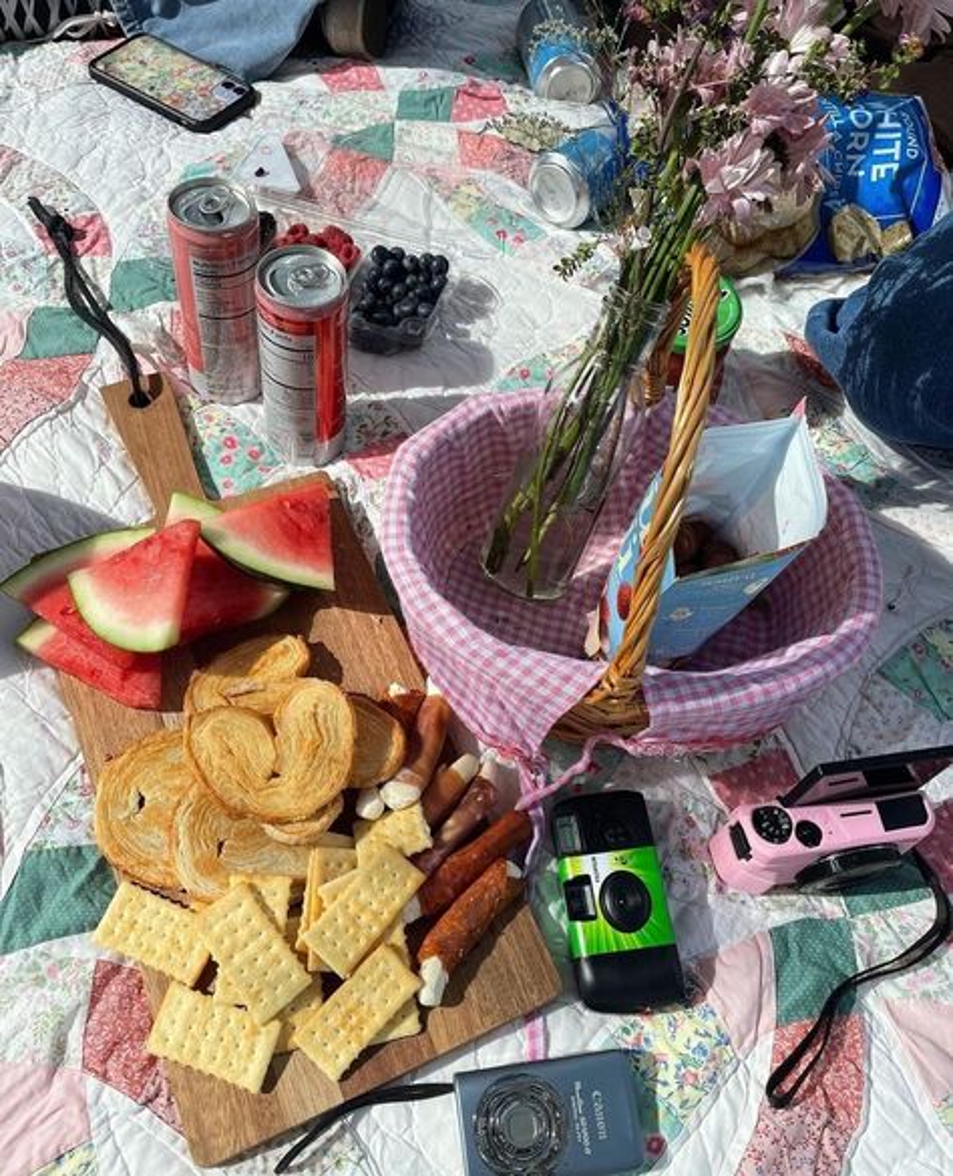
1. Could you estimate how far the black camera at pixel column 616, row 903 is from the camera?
About 0.775 metres from the camera.
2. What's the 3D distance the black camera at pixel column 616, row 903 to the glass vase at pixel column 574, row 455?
That's roughly 0.239 metres.
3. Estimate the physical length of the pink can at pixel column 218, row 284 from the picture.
That's around 0.133 metres.
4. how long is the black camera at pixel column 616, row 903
Around 0.116 metres long.
